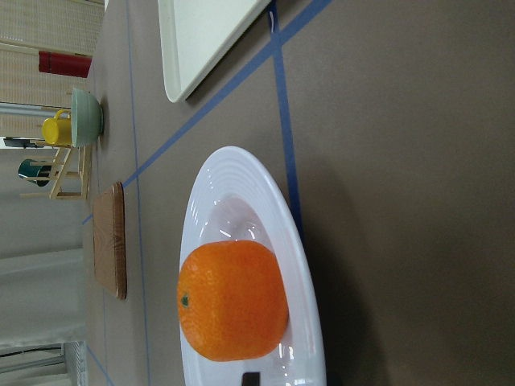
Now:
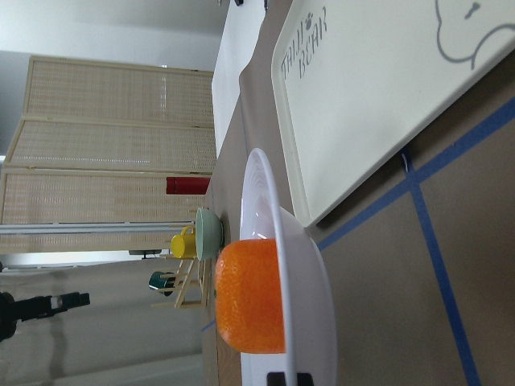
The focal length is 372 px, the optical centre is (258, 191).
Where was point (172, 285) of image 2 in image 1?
[47, 175]
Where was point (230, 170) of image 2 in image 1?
[111, 45]
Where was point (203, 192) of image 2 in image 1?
[85, 75]
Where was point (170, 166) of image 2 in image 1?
[51, 43]
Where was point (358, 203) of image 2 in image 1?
[226, 72]
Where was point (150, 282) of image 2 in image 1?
[19, 170]
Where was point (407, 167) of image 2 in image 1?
[273, 27]
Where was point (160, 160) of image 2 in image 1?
[37, 33]
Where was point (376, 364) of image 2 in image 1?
hidden
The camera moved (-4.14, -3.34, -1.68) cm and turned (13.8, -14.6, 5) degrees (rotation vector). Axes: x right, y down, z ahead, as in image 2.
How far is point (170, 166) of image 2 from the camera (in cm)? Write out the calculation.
In image 1: (51, 43)
Lens distortion: small
With the camera's turn undone = (51, 43) rotated by (-13.8, 14.6, -5) degrees = (163, 161)
Shift in x = 163 - 170 = -7 px, too small to triangulate
Estimated depth ~ 217.7 cm
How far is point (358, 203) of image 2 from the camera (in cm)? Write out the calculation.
In image 1: (226, 72)
Lens distortion: small
With the camera's turn undone = (226, 72) rotated by (-13.8, 14.6, -5) degrees = (315, 164)
Shift in x = 315 - 358 = -43 px
Pixels from centre = 315 - 258 = 57 px
Depth = (focal length * move right - pixels from centre * move ahead) / shift = (372 * (-4.14) - 57 * (-1.68)) / (-43) = (-1540.08 - (-95.76)) / (-43) = -1444.32 / (-43) = 33.6 cm
